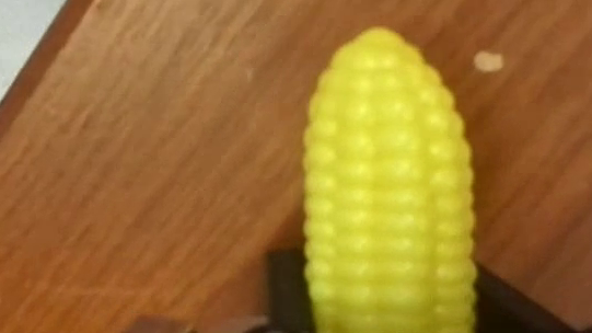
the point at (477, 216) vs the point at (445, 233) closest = point at (445, 233)
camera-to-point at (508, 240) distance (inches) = 7.6
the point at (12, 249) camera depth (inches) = 7.7
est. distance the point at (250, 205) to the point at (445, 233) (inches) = 2.2
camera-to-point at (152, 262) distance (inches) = 7.7
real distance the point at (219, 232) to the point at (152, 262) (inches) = 0.7
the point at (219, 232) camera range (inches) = 7.6
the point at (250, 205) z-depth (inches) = 7.5
